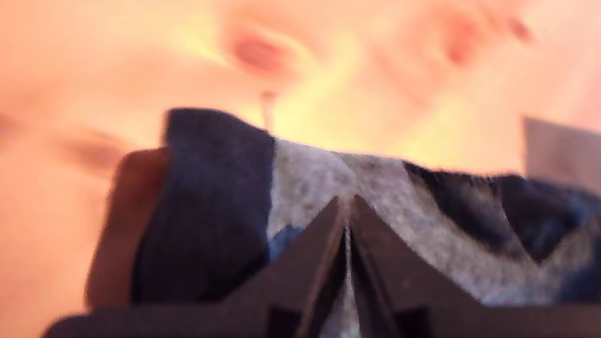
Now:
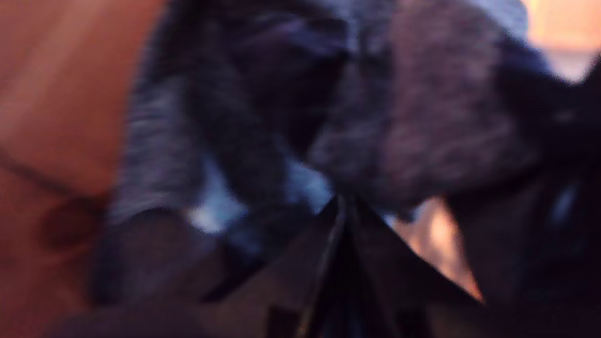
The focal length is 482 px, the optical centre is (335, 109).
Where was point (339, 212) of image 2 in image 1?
on the gripper
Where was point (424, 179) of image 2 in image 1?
on the gripper
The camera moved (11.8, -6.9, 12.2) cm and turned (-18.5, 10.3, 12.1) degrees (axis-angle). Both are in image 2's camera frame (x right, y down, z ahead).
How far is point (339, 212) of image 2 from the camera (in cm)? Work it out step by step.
Same point in image 1: it moves with the camera, so can't triangulate
Estimated depth ≈ 11.9 cm
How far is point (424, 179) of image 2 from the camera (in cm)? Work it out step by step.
Same point in image 1: it moves with the camera, so can't triangulate
Estimated depth ≈ 8.3 cm
